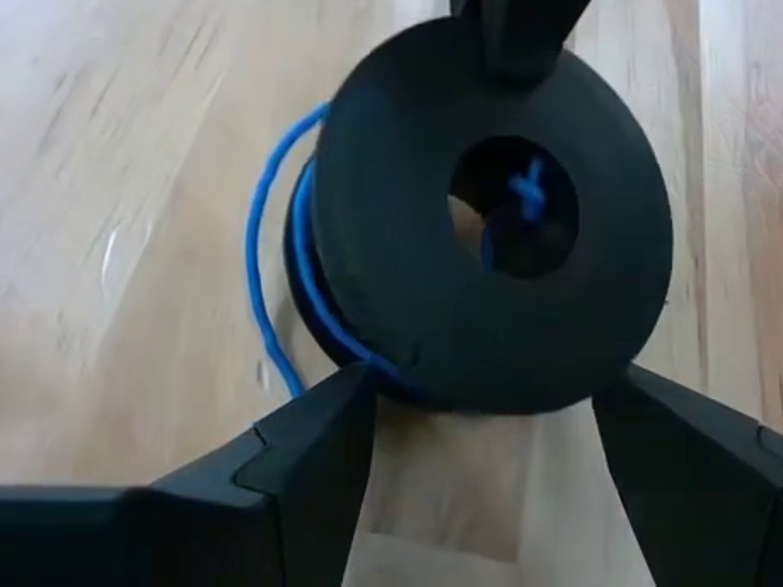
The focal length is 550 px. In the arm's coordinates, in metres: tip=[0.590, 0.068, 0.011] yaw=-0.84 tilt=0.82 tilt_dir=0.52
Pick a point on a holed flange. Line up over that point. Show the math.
Holed flange: at (485, 214)
Spot straight below the gripper: (479, 380)
Offset right in the picture ≈ -0.004 m
Offset up in the picture ≈ 0.026 m
Picture right, in the arm's axes = (cos(yaw), sin(yaw)) = (cos(-0.84), sin(-0.84)) = (0.667, -0.745)
Picture up, in the arm's axes = (-sin(yaw), cos(yaw)) = (0.745, 0.667)
Move = offset right × picture right + offset up × picture up = -0.004 × (0.667, -0.745) + 0.026 × (0.745, 0.667) = (0.017, 0.020) m
New position = tip + move = (0.590, 0.068) + (0.017, 0.020) = (0.607, 0.088) m
Length of the move = √(0.017² + 0.020²) = 0.026 m
Lined up already (within 0.02 m)? 0.026 ≥ 0.02, so no
